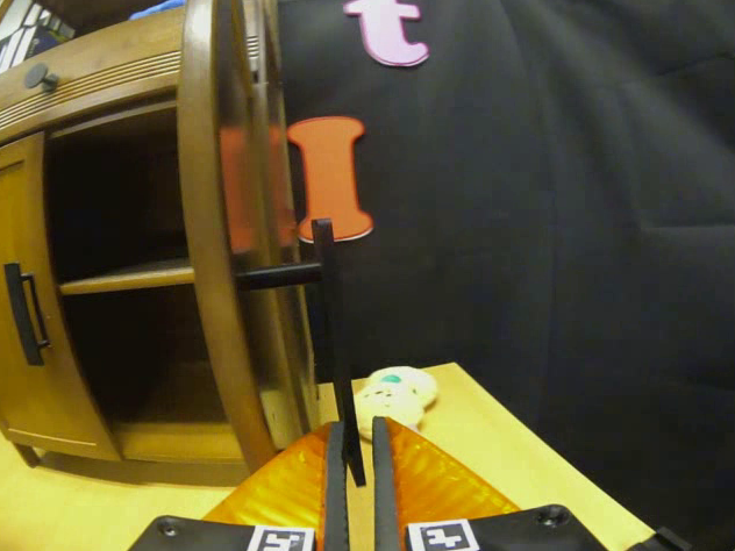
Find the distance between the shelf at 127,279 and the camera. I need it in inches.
6 inches.
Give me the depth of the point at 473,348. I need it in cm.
39 centimetres.
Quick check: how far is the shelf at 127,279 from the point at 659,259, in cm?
42 centimetres.
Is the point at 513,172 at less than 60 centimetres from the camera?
Yes.
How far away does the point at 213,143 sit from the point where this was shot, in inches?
4 inches.
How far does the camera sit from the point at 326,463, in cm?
10 centimetres.
